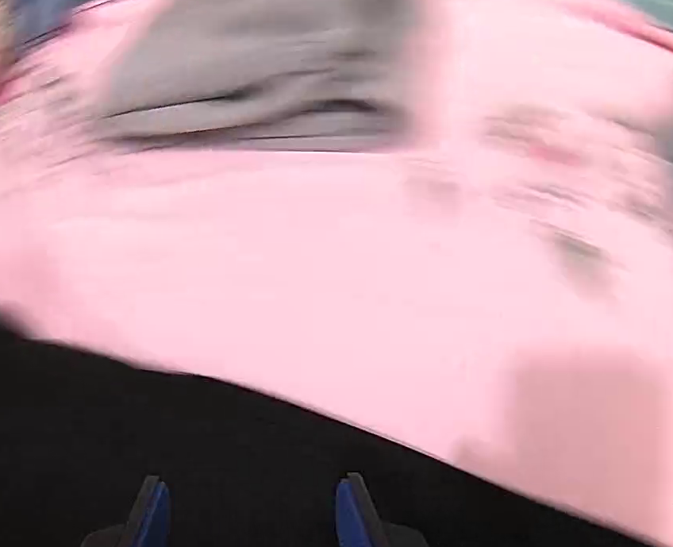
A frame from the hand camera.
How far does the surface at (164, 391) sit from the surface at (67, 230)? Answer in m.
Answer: 0.192 metres
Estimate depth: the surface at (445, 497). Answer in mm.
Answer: 206 millimetres
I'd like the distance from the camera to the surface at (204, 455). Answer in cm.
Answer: 22.7 centimetres
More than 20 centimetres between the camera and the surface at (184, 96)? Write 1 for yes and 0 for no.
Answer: 1
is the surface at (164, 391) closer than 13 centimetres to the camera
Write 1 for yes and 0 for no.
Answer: 0
